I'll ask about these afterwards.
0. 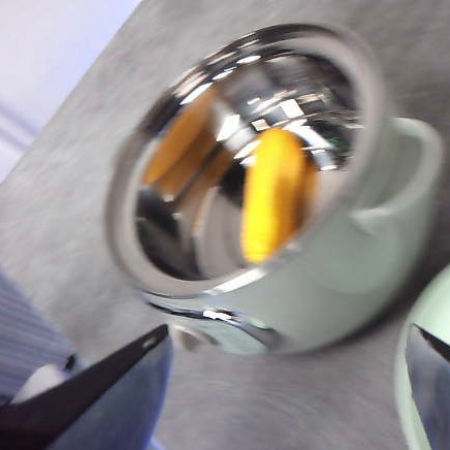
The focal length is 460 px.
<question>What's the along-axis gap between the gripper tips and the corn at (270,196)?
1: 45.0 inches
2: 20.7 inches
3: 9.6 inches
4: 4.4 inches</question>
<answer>3</answer>
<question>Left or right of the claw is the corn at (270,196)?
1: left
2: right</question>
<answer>1</answer>
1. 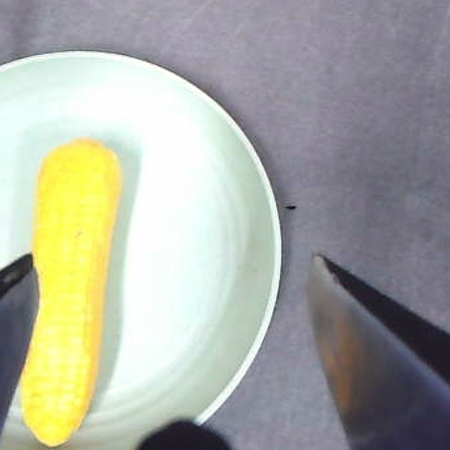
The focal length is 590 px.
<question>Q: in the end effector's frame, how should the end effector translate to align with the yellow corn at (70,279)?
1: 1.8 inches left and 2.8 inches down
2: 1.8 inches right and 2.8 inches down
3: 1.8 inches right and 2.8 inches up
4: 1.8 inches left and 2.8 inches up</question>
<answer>1</answer>
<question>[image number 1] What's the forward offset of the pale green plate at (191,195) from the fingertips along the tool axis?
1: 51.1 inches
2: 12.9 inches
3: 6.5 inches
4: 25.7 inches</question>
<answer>3</answer>
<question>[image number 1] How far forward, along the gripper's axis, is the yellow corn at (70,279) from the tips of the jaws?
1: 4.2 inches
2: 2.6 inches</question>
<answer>1</answer>
